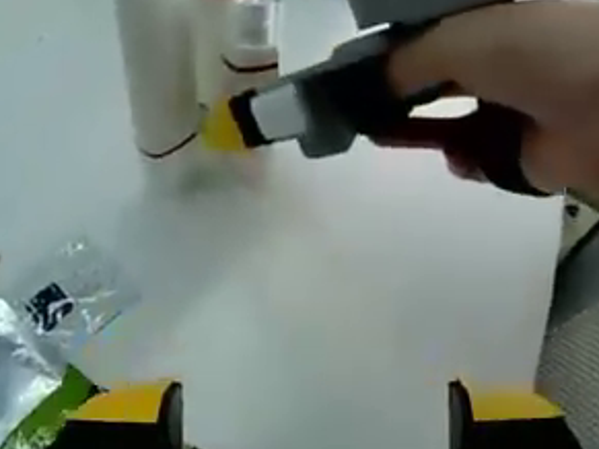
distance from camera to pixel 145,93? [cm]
approx. 21.6 cm
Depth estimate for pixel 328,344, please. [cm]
approx. 20.6 cm
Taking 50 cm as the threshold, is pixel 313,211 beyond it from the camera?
no
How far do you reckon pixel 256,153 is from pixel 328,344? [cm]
approx. 15.7 cm
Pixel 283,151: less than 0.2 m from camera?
no
